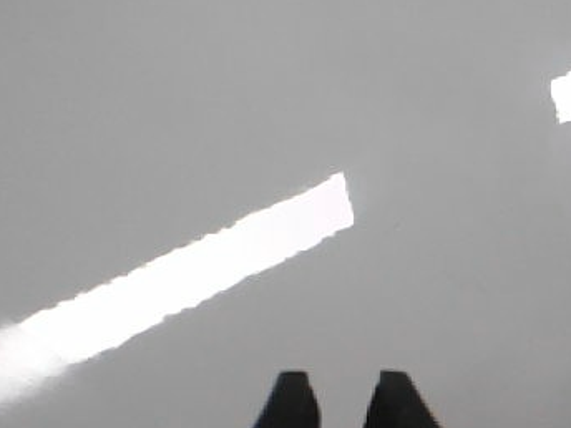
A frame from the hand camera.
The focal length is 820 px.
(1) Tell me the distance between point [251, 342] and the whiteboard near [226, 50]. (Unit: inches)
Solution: 7.9
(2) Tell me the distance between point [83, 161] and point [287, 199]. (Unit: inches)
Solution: 4.2
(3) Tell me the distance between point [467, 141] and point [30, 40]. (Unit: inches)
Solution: 10.2
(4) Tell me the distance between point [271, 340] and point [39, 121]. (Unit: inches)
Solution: 6.9
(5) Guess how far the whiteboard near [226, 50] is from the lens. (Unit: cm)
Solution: 50.0
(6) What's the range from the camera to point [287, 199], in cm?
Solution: 43.5
